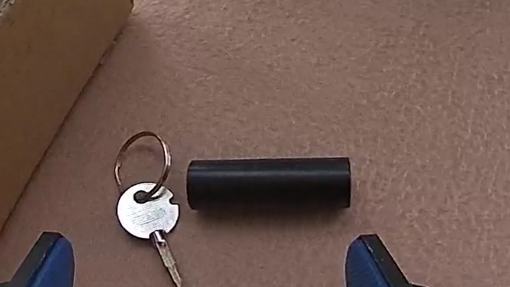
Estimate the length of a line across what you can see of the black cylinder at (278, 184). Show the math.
Real size: about 5.2 cm
Edge pixels: (186, 187), (352, 183)
Size in pixels = sqrt((352 - 186)^2 + (187 - 183)^2) = 166 px
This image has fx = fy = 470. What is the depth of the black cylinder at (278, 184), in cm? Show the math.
Distance = focal length * real size / size in pixels = 470 * 5.2 / 166 = 14.7 cm
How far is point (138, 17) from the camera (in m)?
0.206
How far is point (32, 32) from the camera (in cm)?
14.6
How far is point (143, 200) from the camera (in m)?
0.158
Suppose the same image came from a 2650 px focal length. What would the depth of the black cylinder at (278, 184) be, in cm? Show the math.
Distance = focal length * real size / size in pixels = 2650 * 5.2 / 166 = 83.0 cm
